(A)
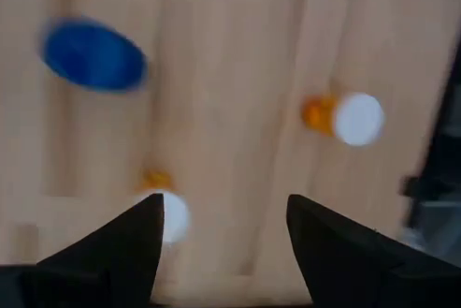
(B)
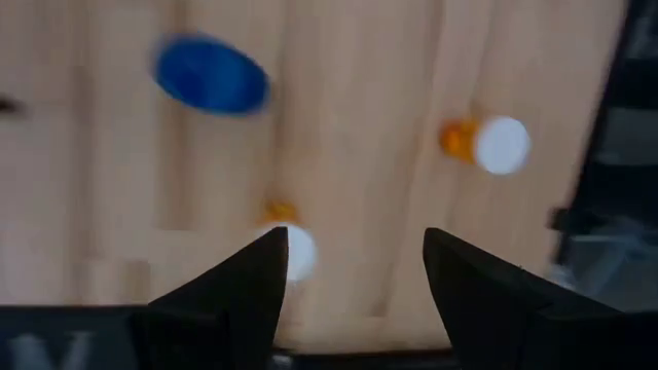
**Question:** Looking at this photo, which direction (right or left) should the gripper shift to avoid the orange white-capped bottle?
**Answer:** Left

